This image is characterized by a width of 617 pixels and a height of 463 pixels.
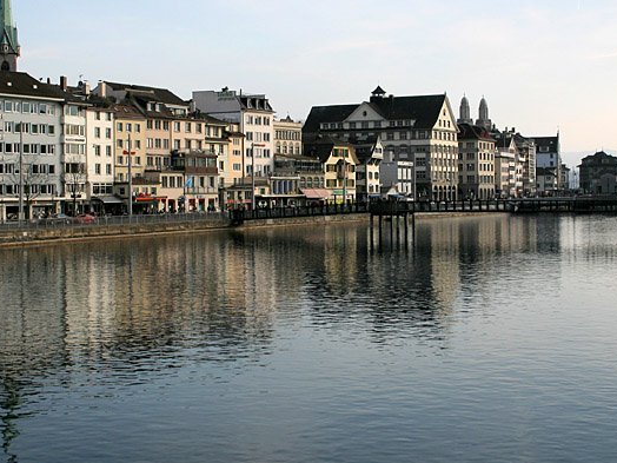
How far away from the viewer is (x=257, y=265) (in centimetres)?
6482

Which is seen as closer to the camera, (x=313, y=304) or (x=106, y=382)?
(x=106, y=382)

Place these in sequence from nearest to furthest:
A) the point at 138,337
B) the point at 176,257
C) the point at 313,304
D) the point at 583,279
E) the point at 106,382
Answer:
the point at 106,382, the point at 138,337, the point at 313,304, the point at 583,279, the point at 176,257

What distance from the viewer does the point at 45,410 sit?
84.1 feet

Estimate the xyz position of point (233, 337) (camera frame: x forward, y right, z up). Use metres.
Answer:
(36.16, -2.60, -3.68)

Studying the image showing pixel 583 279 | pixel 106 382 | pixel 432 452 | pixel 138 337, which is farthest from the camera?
pixel 583 279

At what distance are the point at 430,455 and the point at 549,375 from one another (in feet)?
28.9

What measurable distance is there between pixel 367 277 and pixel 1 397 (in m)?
33.0

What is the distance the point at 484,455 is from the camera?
21.6 metres

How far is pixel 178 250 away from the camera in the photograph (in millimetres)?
76895

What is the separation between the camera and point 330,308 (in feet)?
145

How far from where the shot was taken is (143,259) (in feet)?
223

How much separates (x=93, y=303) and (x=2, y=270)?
16.5m

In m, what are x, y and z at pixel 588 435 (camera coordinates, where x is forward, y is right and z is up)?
(23.02, 6.18, -4.50)

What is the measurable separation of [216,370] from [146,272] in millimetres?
29657

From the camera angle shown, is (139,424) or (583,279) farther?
(583,279)

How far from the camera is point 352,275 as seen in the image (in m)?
59.3

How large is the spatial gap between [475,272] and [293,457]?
3991cm

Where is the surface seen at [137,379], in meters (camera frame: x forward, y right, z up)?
(28.94, -4.76, -4.12)

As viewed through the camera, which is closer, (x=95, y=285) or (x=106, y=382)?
(x=106, y=382)

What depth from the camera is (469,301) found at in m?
46.4

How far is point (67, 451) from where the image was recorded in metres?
22.3

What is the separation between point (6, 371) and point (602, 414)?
54.6ft
